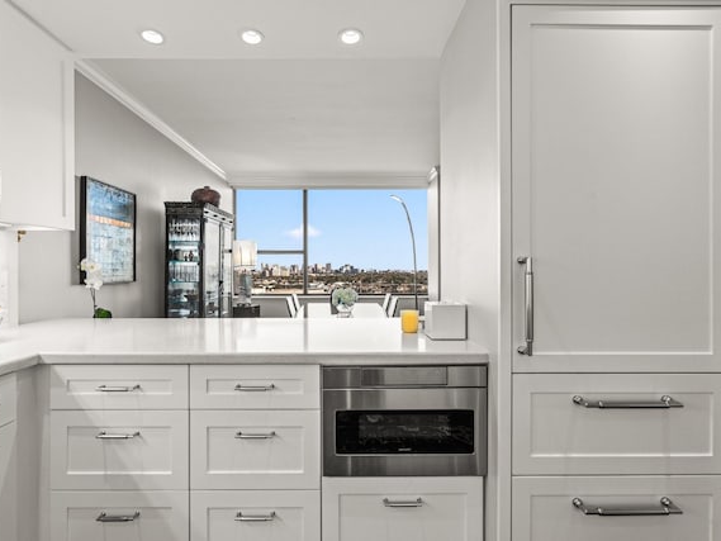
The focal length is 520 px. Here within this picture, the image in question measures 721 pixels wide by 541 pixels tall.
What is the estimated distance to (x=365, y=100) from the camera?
14.7ft

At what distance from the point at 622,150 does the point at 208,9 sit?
5.27 feet

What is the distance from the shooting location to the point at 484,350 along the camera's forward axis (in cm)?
178

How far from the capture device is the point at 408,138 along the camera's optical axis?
5.79 meters

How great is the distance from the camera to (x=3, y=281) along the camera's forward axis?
2.40 meters

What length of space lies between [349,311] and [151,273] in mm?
2071

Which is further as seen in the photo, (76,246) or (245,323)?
(76,246)

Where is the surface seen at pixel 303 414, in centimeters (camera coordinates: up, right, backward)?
(-48, -19, -173)

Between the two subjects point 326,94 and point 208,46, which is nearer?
point 208,46

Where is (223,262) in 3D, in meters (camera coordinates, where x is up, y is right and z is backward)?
(0.09, -1.56, -5.88)

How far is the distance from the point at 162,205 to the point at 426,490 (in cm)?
428

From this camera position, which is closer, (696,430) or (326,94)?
(696,430)

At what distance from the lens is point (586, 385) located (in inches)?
64.6

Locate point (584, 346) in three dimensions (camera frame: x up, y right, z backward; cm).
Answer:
(-24, 70, -164)

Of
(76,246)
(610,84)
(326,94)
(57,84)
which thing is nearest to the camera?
(610,84)

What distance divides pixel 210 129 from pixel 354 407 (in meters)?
4.30

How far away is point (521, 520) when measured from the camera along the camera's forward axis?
164 centimetres

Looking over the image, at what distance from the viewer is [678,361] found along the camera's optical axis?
165 cm

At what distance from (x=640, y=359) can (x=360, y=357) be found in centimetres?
88

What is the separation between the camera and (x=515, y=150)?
5.32 feet

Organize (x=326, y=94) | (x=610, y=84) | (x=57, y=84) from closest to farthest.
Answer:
(x=610, y=84) < (x=57, y=84) < (x=326, y=94)

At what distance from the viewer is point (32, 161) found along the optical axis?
6.78 ft

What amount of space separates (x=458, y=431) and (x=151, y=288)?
12.5ft
